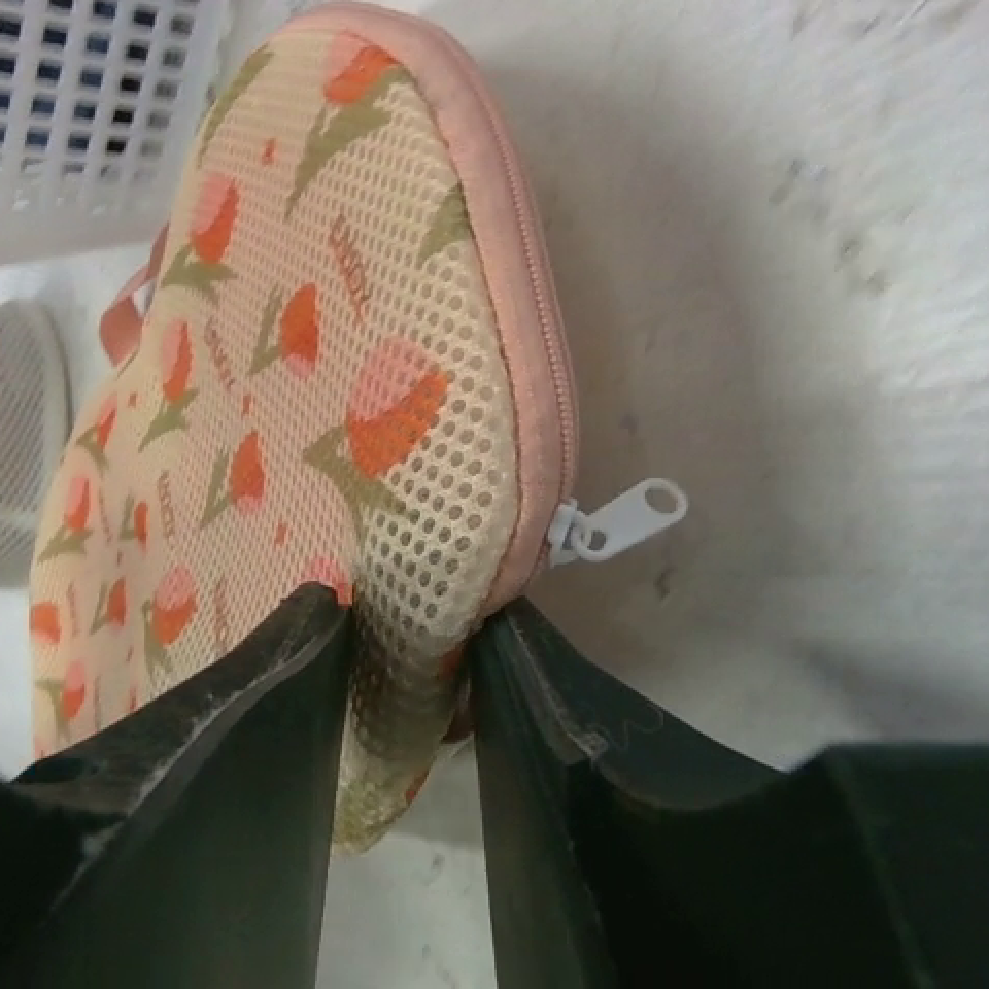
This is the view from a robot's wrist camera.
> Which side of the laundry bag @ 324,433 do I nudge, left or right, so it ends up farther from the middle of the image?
right
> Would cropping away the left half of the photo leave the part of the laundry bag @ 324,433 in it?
no
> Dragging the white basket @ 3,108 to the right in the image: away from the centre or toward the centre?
toward the centre
